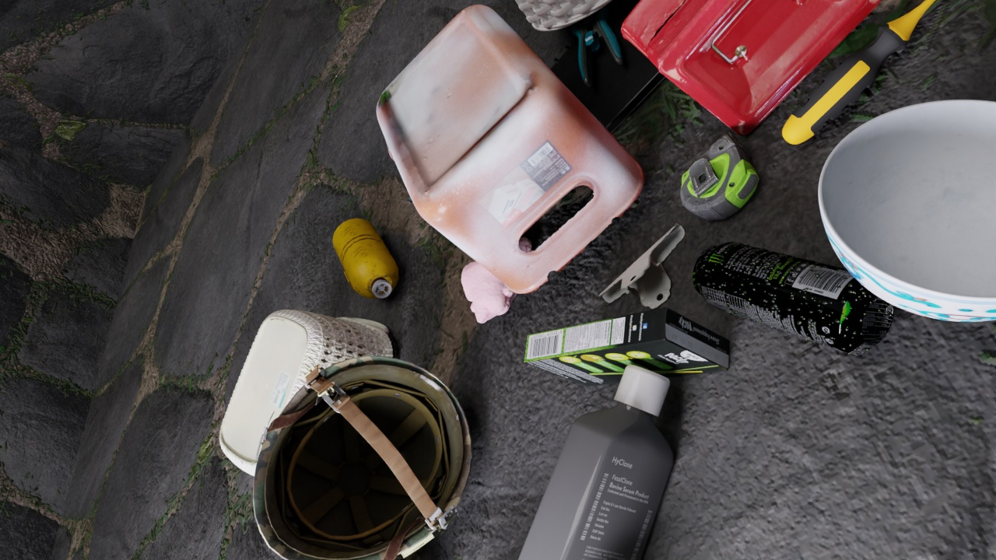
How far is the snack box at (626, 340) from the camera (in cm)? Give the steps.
Opposite edges: (524, 360), (726, 338)
Real size ≈ 16.6 cm
Apparent size = √((726 − 524)² + (360 − 338)²) = 203 px
Focal length ≈ 710 px
Distance from the camera = focal length × real size ÷ apparent size = 710 × 16.6 ÷ 203 = 58.1 cm
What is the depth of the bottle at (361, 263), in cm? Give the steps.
Opposite edges: (341, 222), (387, 298)
Real size ≈ 12.7 cm
Apparent size = √((387 − 341)² + (298 − 222)²) = 89 px
Distance from the camera = focal length × real size ÷ apparent size = 710 × 12.7 ÷ 89 = 101.3 cm
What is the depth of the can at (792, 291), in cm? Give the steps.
Opposite edges: (697, 259), (891, 326)
Real size ≈ 14.5 cm
Apparent size = √((891 − 697)² + (326 − 259)²) = 205 px
Distance from the camera = focal length × real size ÷ apparent size = 710 × 14.5 ÷ 205 = 50.2 cm
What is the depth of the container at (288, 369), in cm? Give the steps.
Opposite edges: (227, 458), (383, 324)
Real size ≈ 27.2 cm
Apparent size = √((383 − 227)² + (458 − 324)²) = 206 px
Distance from the camera = focal length × real size ÷ apparent size = 710 × 27.2 ÷ 206 = 93.7 cm
